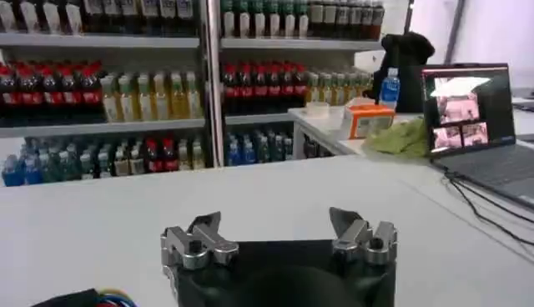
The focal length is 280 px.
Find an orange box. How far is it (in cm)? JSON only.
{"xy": [368, 118], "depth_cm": 86.2}
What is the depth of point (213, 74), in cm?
114.7
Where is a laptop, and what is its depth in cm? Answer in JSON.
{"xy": [476, 150], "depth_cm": 74.4}
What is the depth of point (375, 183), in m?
0.595
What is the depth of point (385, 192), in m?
0.559
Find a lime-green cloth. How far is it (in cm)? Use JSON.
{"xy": [401, 140], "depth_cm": 74.4}
